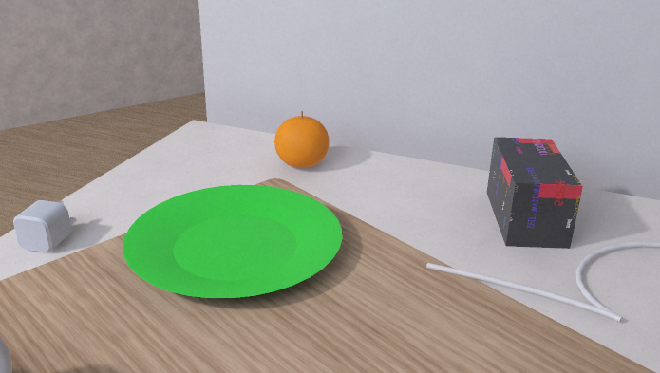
* **true distance pixel (336, 231) to pixel (279, 214):** 0.082 m.
* **viewer distance to pixel (321, 214):** 0.724 m.
* **estimated 3D distance, pixel (174, 202) to the plate at (232, 241):** 0.095 m.
* **camera-to-box at (533, 193) distance:** 0.672 m.
